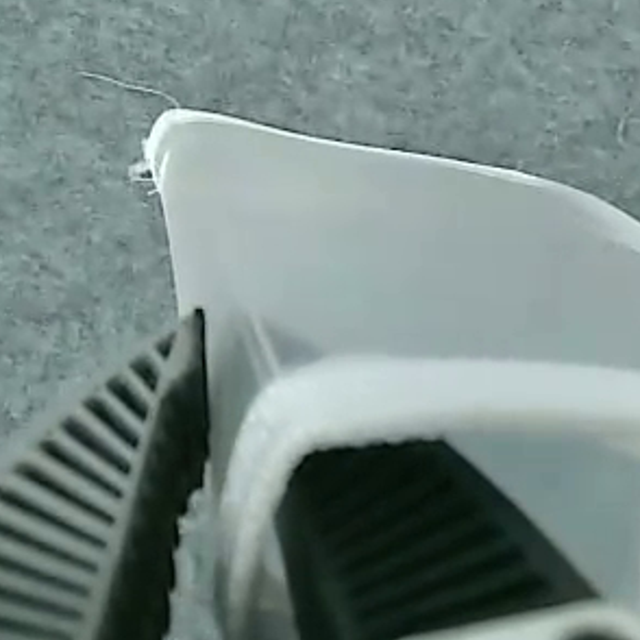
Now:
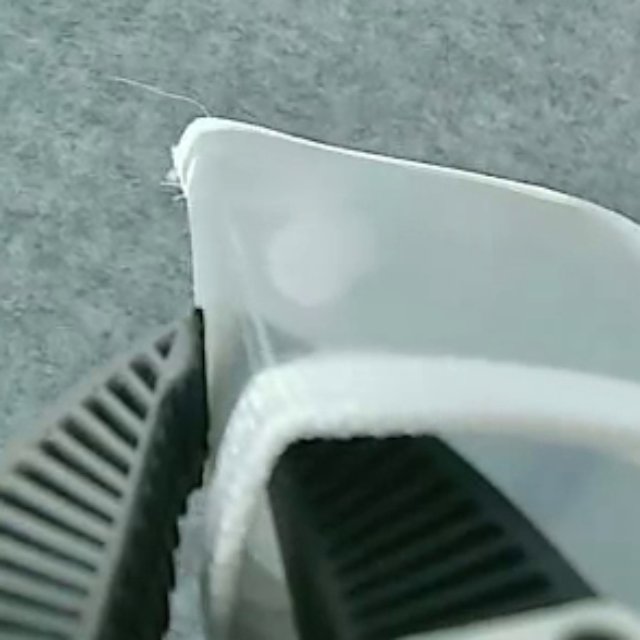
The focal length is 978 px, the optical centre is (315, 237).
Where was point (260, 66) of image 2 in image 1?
[105, 48]
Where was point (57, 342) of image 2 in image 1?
out of view
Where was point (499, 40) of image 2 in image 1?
out of view
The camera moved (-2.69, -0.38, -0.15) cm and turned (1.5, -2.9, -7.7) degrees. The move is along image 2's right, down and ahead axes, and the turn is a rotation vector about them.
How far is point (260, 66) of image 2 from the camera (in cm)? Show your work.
In image 1: (105, 48)
Lens distortion: small
With the camera's turn undone = (105, 48) rotated by (-1.5, 2.9, 7.7) degrees = (182, 53)
Disparity in x = 182 − 260 = -78 px
Pixels from centre = 182 − 315 = -133 px
Depth = (focal length × move right − pixels from centre × move ahead) ÷ disparity = (978 × (-2.69) − (-133) × (-0.15)) ÷ (-78) = (-2630.82 − 19.95) ÷ (-78) = -2650.77 ÷ (-78) = 34.0 cm
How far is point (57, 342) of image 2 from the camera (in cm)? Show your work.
In image 1: out of view, so can't triangulate
Depth by eye ≈ 29.1 cm
